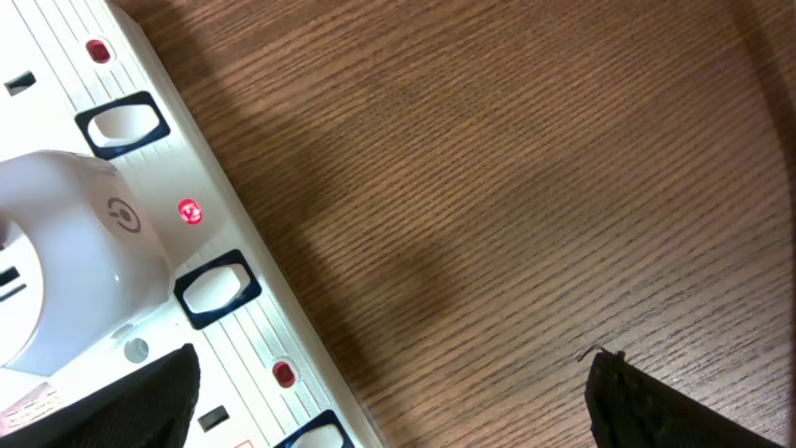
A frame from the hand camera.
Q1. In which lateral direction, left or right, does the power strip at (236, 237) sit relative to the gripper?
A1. left

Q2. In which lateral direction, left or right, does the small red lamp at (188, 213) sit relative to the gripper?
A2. left

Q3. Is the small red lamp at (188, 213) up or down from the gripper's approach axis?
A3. up

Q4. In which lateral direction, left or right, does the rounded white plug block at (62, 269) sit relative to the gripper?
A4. left

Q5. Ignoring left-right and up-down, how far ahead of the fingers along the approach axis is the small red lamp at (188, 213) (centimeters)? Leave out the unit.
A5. 3.3

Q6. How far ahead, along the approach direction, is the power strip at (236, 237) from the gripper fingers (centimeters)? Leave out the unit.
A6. 3.3

